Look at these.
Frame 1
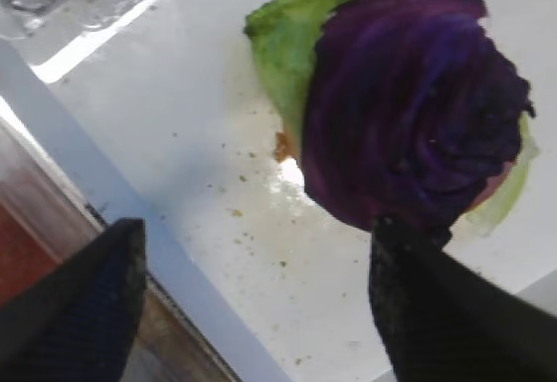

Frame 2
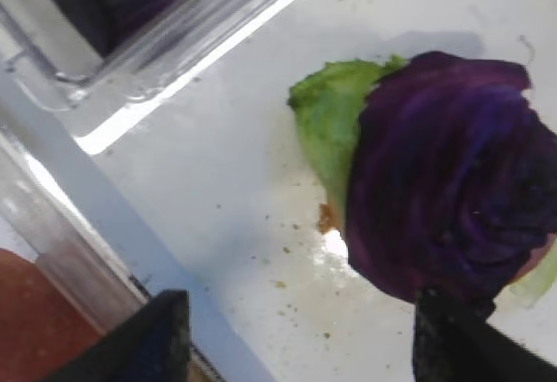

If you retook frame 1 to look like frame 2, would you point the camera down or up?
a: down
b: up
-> b
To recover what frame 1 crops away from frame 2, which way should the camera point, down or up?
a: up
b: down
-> a
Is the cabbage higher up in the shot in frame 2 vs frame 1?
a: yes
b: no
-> b
